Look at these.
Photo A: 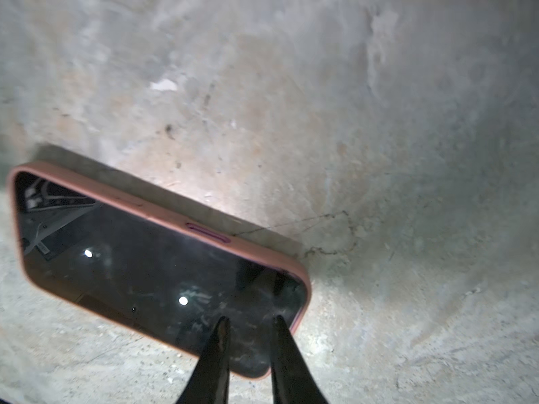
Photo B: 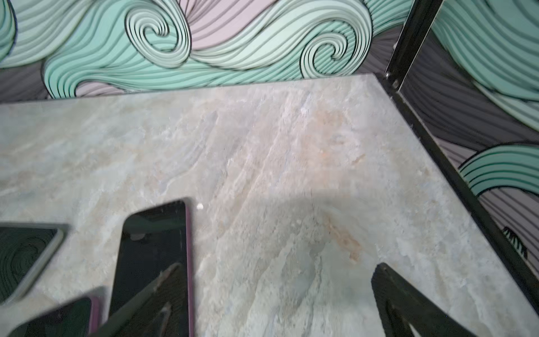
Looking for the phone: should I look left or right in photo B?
left

